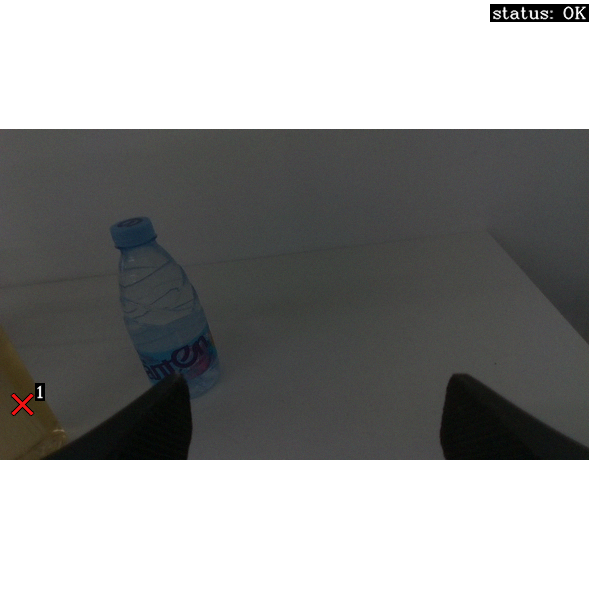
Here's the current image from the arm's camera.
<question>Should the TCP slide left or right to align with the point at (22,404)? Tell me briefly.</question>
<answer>Should be left.</answer>
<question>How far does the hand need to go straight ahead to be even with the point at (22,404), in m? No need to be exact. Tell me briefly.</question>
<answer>Roughly 0.17 m ahead of the tips.</answer>
